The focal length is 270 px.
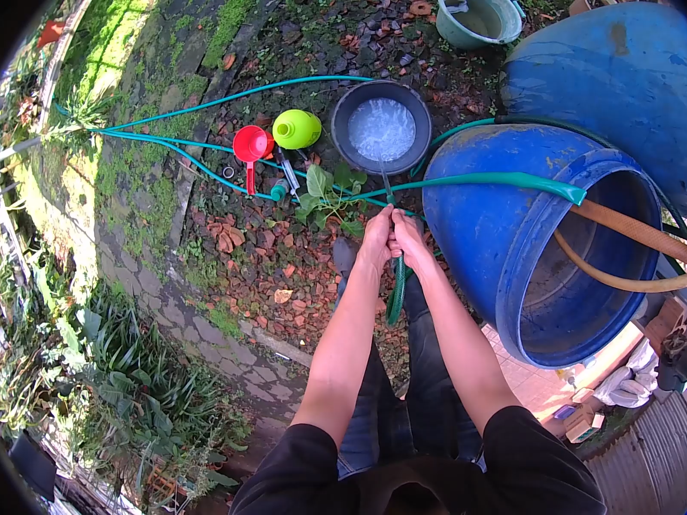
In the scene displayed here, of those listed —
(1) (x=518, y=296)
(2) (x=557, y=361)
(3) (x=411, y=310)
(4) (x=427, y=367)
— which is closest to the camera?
(1) (x=518, y=296)

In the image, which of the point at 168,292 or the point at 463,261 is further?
the point at 168,292

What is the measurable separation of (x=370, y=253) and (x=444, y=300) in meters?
0.156

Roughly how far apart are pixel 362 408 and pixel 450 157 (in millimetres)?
624

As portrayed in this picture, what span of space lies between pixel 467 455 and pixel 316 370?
0.336m

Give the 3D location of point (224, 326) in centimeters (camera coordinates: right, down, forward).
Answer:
(-73.7, 41.7, 147.6)

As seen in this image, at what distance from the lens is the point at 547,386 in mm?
1234

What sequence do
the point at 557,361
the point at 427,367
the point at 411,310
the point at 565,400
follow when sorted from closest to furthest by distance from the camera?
the point at 557,361
the point at 427,367
the point at 411,310
the point at 565,400

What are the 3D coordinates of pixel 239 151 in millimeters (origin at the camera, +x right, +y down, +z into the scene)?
(-403, -405, 903)

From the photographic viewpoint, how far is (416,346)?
0.684m

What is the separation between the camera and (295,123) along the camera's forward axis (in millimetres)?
728

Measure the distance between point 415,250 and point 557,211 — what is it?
254 mm

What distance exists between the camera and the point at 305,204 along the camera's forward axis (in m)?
0.860

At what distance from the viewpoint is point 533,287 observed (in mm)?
653

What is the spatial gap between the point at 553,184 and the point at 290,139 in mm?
727

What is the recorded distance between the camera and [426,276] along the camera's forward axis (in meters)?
0.439

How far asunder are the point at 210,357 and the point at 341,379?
1.661 m

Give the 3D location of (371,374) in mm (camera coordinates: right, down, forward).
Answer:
(62, 276, 578)

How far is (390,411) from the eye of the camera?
48.2 centimetres

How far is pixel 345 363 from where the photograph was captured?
0.386m

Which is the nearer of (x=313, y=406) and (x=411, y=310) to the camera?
(x=313, y=406)

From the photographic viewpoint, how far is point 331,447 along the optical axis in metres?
0.262

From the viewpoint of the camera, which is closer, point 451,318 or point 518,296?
point 518,296
